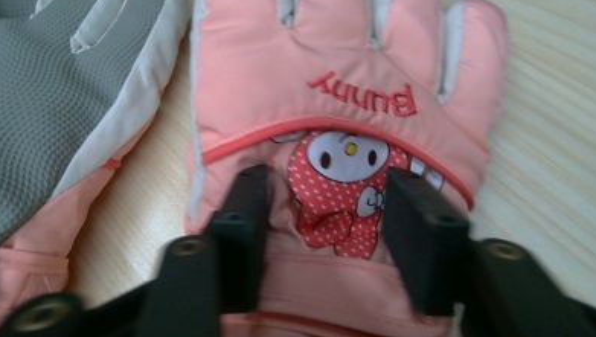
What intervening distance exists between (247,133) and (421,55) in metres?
0.060

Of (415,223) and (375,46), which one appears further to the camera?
(375,46)

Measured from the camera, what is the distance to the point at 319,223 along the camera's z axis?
93mm

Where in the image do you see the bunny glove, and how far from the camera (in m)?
[337, 138], 0.095 m

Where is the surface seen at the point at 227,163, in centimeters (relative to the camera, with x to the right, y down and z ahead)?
(-2.0, -0.1, 9.5)

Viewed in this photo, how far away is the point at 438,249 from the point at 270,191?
1.77 inches

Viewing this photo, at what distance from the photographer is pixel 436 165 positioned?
9.5 centimetres

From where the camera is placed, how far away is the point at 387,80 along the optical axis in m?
0.098

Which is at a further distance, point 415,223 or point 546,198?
point 546,198

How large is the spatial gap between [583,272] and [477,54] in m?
0.083

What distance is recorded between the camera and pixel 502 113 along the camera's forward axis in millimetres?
133

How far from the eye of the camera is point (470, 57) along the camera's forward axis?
10.6 cm

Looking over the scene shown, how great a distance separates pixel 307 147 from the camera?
0.094 meters

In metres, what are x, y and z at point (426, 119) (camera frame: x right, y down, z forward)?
(0.037, -0.014, 0.097)

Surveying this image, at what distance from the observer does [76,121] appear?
0.388 feet

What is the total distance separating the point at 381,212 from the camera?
0.096 m

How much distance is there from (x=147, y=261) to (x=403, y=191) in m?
0.102

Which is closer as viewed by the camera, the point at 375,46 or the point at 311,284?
the point at 311,284
